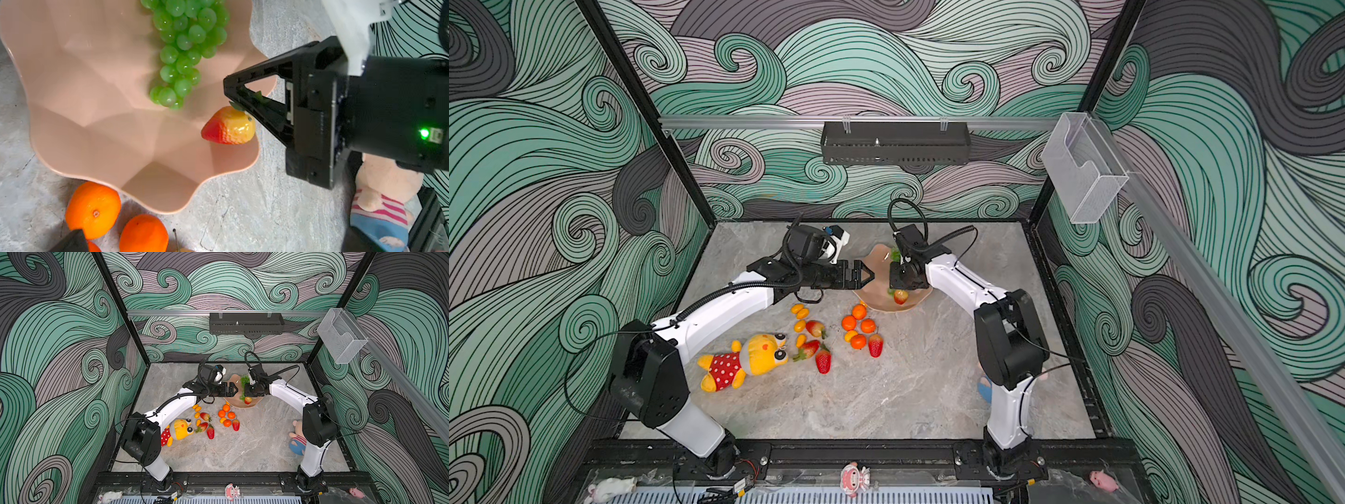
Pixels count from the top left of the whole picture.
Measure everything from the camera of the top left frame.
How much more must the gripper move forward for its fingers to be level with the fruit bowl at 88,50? Approx. 18.1 cm.
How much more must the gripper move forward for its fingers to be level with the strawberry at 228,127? Approx. 12.3 cm.
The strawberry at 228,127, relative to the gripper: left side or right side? Right.
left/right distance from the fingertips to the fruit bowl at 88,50 Left: 11.8 cm.
